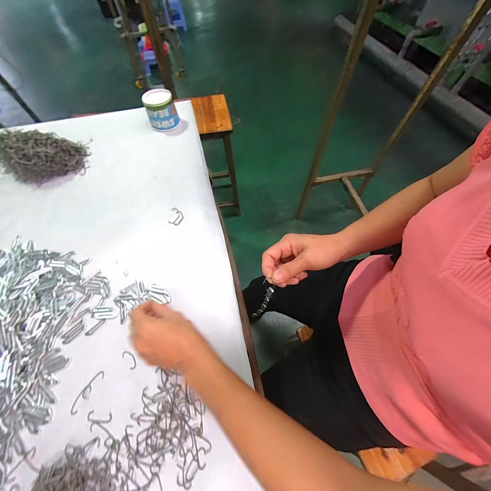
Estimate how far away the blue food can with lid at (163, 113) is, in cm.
60.3
